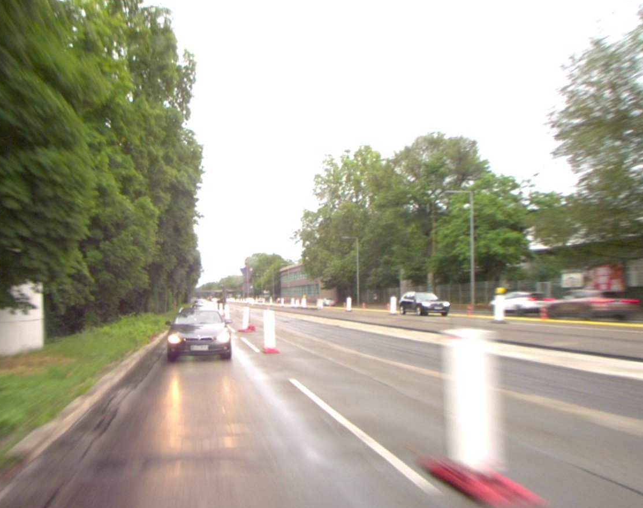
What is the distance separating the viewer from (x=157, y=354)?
52.6 ft

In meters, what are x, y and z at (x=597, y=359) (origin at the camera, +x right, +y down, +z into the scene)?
(6.22, 2.59, 14.13)

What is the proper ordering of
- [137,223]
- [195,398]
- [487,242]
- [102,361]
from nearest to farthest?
[195,398] → [102,361] → [137,223] → [487,242]

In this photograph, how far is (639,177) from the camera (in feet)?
91.6

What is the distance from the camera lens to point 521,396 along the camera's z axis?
999 centimetres

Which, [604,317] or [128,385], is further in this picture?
[604,317]

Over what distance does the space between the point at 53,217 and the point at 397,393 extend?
8091mm

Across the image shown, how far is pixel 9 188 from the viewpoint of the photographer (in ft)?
30.5

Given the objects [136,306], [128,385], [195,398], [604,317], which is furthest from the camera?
[136,306]

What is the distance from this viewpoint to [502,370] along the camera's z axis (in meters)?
13.4

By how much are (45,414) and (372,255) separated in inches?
3103

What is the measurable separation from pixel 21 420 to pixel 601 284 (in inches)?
1605

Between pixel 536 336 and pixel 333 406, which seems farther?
pixel 536 336

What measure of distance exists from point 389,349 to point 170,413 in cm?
1140

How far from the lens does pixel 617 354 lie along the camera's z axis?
14879mm

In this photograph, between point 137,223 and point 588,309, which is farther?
point 588,309

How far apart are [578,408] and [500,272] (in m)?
47.3

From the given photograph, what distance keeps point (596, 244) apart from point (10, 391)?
1345 inches

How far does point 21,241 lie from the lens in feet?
33.4

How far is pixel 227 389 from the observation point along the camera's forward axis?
1048 centimetres

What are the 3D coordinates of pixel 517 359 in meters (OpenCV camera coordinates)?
(4.91, 2.86, 15.32)

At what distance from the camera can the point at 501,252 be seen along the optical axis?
160 feet

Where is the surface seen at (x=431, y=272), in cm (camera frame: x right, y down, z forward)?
(1118, 227, 6252)
